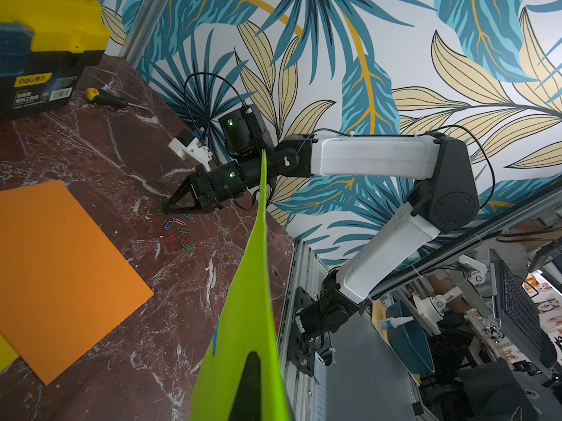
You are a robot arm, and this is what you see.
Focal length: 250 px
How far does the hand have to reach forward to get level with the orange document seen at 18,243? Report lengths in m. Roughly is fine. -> Close to 0.19 m.
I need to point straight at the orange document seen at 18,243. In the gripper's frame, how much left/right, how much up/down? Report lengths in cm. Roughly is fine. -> It's 28 cm to the left and 7 cm down.
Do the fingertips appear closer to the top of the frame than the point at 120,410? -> Yes.
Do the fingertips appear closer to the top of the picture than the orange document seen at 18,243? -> No.
